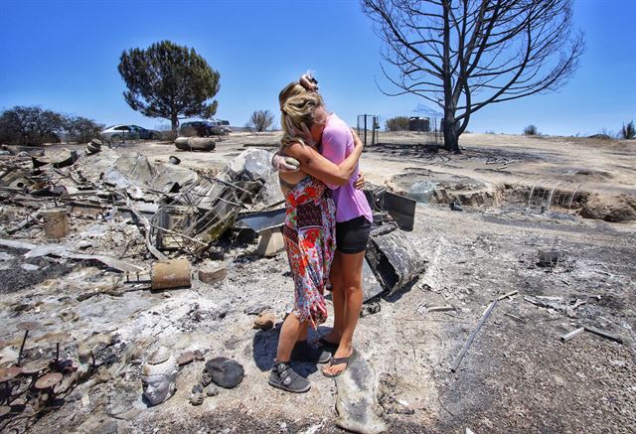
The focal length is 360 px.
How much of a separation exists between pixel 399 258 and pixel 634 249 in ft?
11.9

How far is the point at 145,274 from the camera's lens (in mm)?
3883

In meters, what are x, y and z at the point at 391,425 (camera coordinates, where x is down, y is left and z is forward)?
(1.12, -0.39, 1.93)

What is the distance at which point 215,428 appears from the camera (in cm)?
190

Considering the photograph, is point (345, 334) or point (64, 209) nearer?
point (345, 334)

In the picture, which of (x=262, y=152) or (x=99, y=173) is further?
(x=99, y=173)

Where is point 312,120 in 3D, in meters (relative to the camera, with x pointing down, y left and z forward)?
(-0.49, 0.03, 1.83)

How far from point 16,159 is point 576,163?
1638 cm

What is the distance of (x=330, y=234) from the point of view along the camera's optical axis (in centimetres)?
201

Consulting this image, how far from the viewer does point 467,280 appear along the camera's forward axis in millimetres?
3701

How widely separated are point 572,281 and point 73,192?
26.4ft

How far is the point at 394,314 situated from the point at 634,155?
14753 millimetres

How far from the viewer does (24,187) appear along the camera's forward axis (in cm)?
707

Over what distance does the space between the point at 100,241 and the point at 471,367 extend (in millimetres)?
4762

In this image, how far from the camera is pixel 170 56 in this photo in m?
28.1

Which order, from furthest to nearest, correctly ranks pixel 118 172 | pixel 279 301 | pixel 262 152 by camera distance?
pixel 118 172 > pixel 262 152 > pixel 279 301

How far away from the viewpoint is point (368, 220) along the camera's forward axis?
2.07 meters

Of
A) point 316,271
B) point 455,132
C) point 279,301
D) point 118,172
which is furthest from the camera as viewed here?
point 455,132

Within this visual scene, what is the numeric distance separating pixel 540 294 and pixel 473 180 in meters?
5.14

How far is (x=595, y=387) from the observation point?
87.8 inches

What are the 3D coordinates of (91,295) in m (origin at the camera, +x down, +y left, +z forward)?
(0.73, 2.10, 3.34)

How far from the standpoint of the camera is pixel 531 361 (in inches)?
97.5
